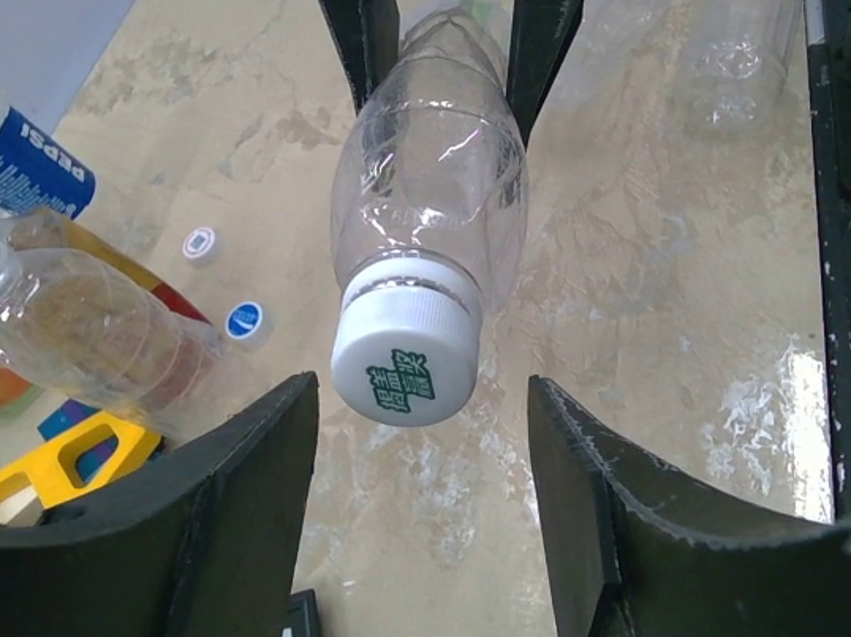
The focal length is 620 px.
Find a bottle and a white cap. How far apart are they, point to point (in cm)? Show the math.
Bottle: at (429, 190), depth: about 14.4 cm
White cap: at (407, 337), depth: about 11.8 cm
Gap in the image plane: about 3.2 cm
Depth gap = 14.4 - 11.8 = 2.6 cm
Distance = sqrt(gap in the image plane^2 + depth gap^2) = sqrt(3.2^2 + 2.6^2) = 4.1 cm
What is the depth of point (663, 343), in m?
0.351
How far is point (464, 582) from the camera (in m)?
0.321
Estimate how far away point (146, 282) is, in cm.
38.0
